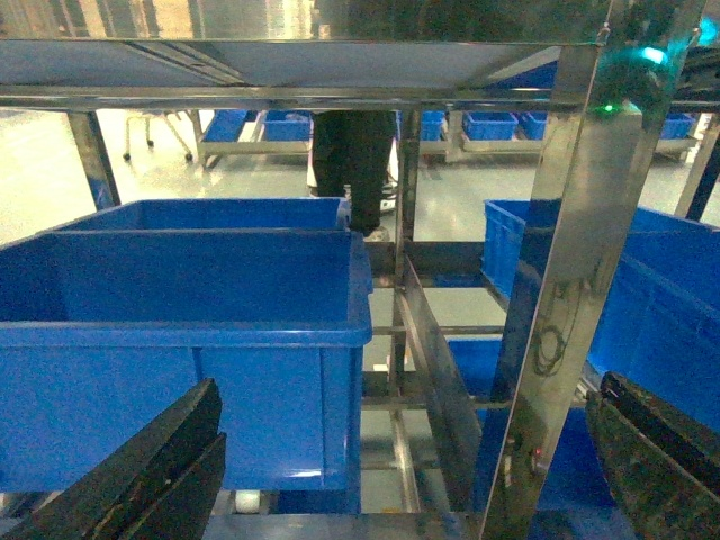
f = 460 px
how far forward must the claw go to be level with the shelf post at (563, 249)
Measure in centimeters.
Answer:
approx. 12.8 centimeters
How much do the fingers need to go left or right to get in line with the shelf post at (563, 249) (centimeters)?
Answer:
right 8.8 centimeters
